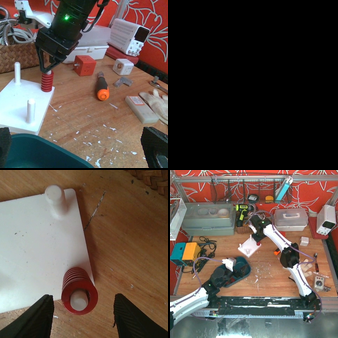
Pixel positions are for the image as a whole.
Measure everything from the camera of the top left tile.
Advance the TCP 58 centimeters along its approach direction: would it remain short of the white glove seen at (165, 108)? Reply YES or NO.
NO

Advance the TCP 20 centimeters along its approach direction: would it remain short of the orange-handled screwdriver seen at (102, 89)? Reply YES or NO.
YES

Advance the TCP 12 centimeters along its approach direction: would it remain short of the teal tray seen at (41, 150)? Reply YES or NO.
NO

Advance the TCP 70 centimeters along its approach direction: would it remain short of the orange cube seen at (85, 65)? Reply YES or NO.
NO

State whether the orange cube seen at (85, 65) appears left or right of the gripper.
From what I can see, right.

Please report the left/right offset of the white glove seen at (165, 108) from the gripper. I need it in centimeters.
That's 28.1 centimeters to the right.

